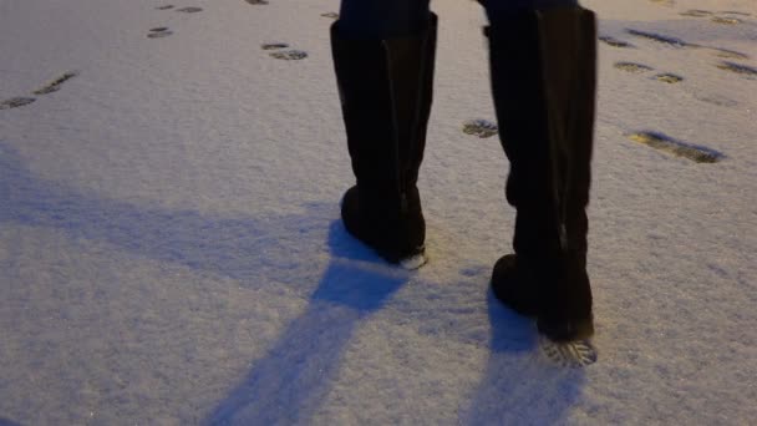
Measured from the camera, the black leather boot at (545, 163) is 32 in away.
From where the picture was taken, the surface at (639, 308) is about 36 in away.
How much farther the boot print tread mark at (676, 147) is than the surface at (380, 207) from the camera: 13 in.
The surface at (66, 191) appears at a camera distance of 45 in.
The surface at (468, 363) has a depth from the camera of 33 in.
